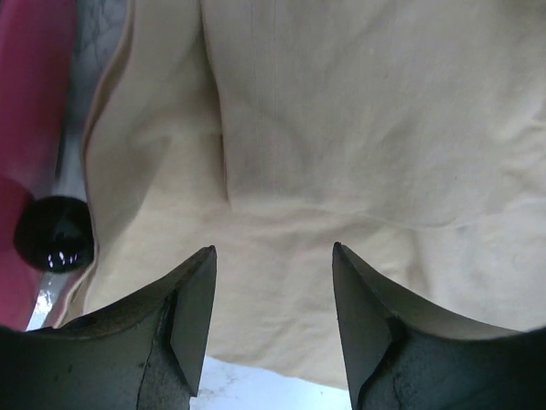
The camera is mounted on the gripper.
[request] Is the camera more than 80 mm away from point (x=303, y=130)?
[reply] yes
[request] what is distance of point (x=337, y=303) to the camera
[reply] 14 cm
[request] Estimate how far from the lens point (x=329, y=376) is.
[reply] 28 cm
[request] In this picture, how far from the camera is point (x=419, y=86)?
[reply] 15 cm
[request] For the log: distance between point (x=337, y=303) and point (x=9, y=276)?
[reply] 12 cm
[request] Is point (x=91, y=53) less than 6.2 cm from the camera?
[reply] no
